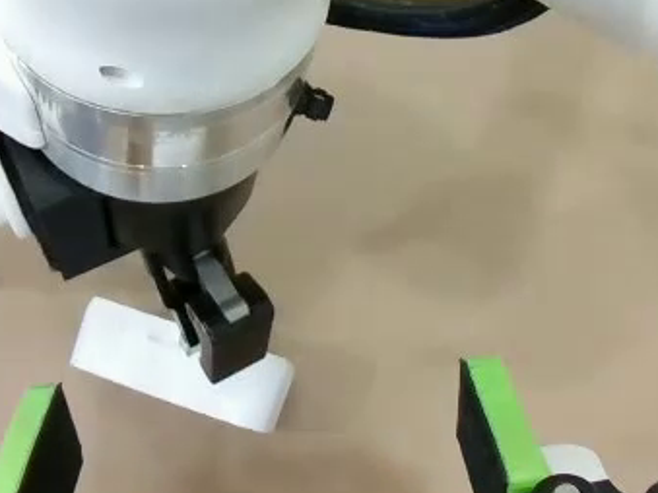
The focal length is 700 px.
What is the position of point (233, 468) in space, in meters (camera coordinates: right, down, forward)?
(-0.063, 0.154, 0.468)

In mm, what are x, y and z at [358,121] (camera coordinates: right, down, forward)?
(23, -94, 529)

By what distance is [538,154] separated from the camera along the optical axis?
1.685 ft

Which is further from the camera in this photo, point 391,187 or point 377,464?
point 391,187

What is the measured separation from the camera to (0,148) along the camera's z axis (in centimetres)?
19.6

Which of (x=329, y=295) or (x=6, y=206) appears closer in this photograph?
(x=6, y=206)

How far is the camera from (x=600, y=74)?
52.7 centimetres

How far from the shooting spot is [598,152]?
20.10 inches

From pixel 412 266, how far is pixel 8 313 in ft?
1.012

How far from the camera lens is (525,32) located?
54.0 centimetres

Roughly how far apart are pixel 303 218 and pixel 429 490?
21.2 centimetres

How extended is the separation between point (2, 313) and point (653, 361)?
0.487 metres

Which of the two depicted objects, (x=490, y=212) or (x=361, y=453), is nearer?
(x=361, y=453)

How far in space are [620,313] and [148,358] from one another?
32.5 centimetres

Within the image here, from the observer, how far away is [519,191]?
1.663 ft

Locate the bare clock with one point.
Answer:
[183,375]

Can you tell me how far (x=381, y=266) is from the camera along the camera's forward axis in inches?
19.65

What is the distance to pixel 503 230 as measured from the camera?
0.500 m
